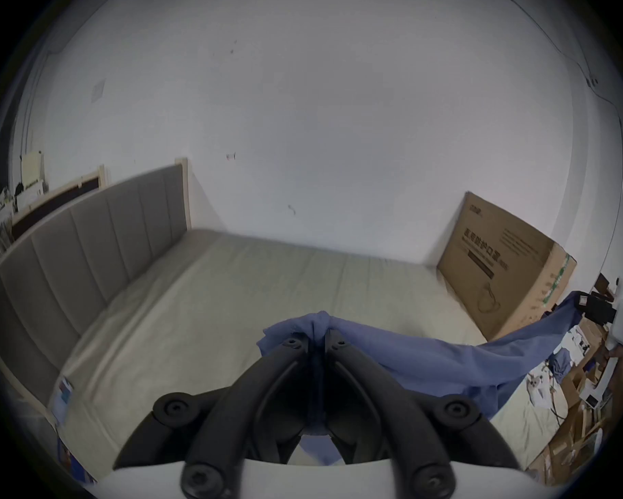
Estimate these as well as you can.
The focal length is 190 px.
Say the depth of the surface at (445, 305). Answer in cm. 72.5 centimeters.
I need the actual distance from the surface at (357, 211) to the surface at (371, 367), not the on-screen one. Answer in cm. 91.2 centimeters.
Distance of the surface at (378, 148) from the lens, in cm? 77.1 centimeters.
